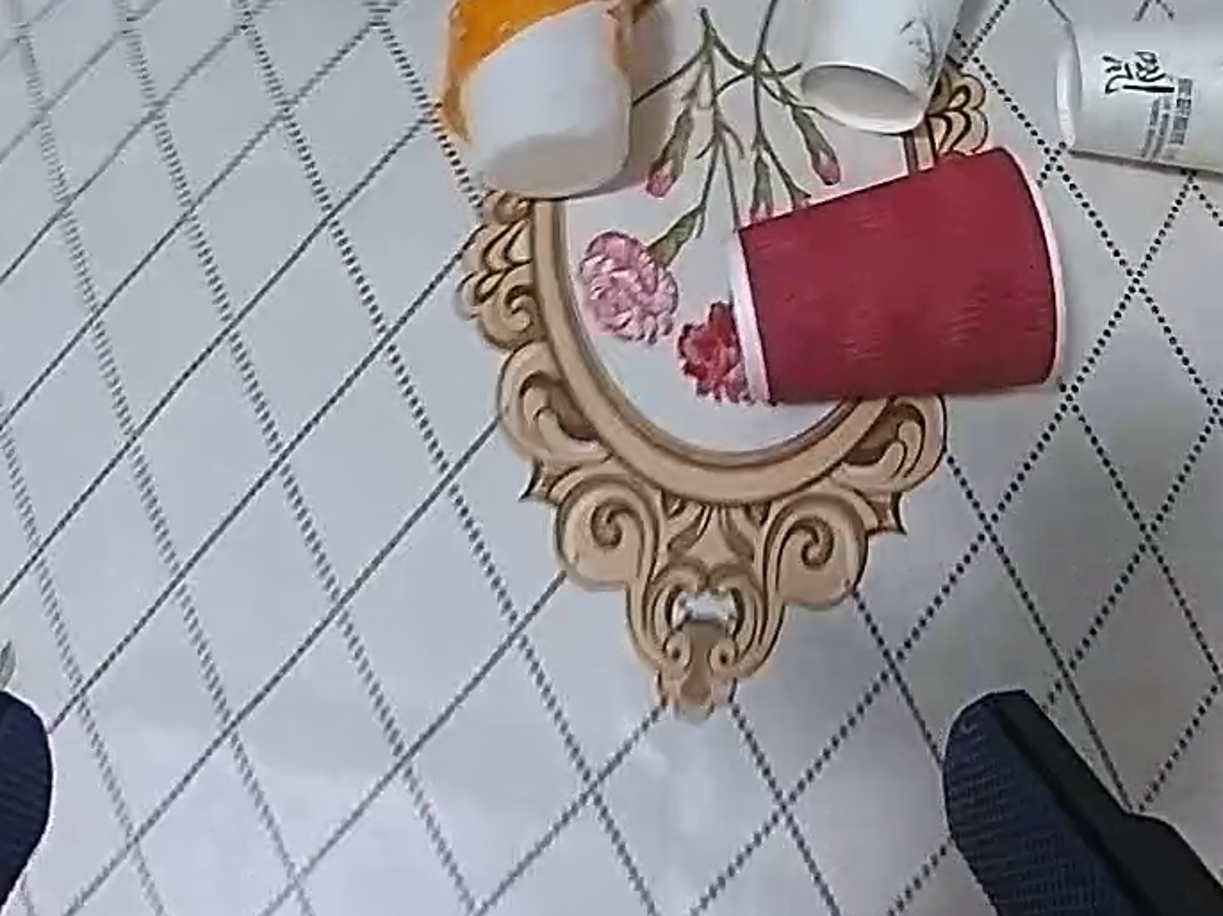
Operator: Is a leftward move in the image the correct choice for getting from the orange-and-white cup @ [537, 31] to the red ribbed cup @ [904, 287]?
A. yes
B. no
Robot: B.
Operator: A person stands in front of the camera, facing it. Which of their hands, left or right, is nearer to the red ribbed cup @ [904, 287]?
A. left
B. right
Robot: A.
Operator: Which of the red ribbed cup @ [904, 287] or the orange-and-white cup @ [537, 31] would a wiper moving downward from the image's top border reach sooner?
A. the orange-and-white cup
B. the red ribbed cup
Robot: A.
